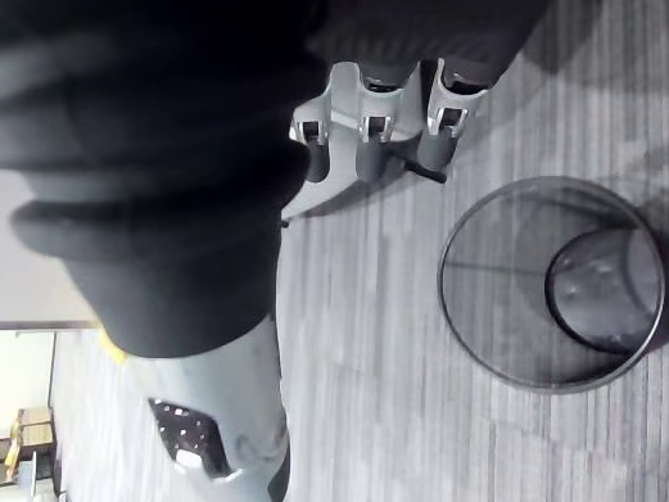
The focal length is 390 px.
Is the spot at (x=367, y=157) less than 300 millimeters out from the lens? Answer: yes
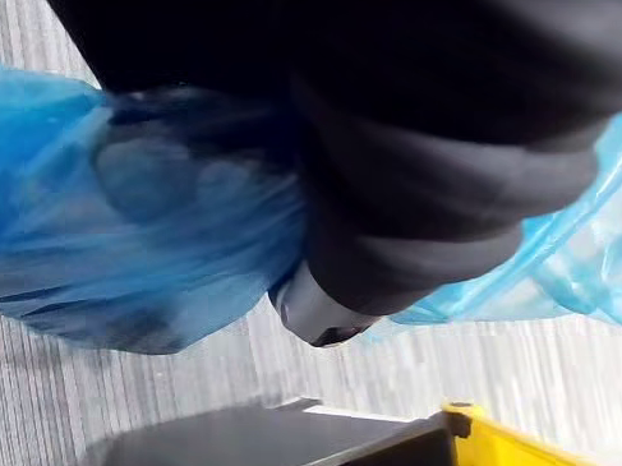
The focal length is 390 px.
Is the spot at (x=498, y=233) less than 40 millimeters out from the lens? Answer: no
